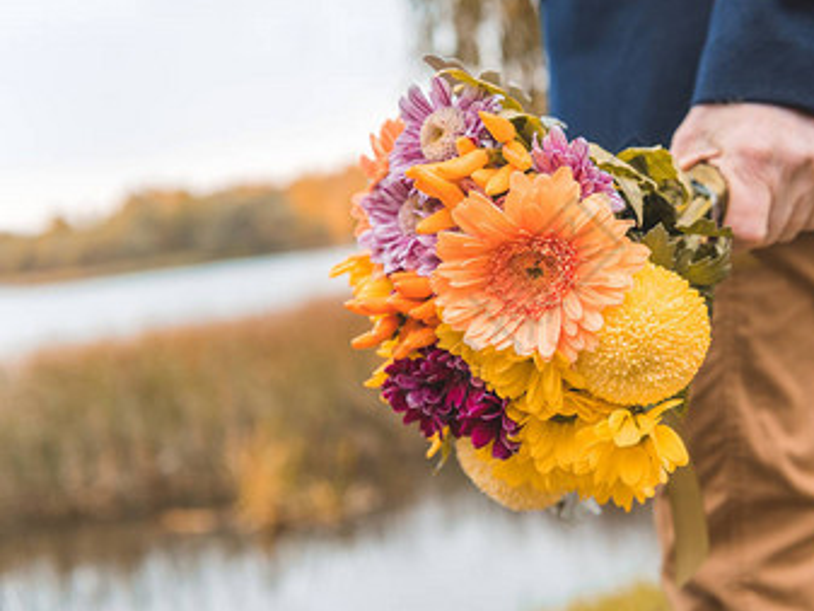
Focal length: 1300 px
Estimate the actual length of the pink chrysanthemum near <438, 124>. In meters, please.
0.061 meters
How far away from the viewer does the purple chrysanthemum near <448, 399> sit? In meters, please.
0.649 meters
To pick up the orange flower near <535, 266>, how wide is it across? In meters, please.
0.099 meters
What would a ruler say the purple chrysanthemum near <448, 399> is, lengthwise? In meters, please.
0.075 meters
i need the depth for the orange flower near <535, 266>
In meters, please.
0.629 meters
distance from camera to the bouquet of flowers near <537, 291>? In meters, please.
0.622 meters
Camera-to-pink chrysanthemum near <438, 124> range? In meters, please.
0.656 meters
